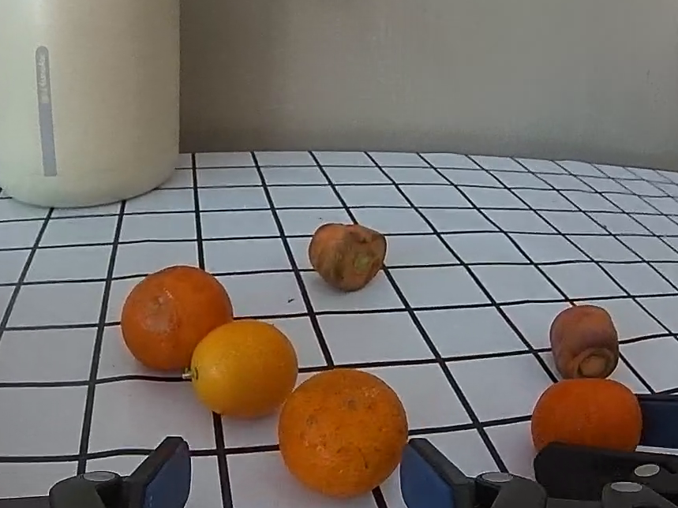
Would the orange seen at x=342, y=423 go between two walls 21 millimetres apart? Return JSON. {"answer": false}
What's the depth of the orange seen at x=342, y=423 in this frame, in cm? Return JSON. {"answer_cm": 16.6}
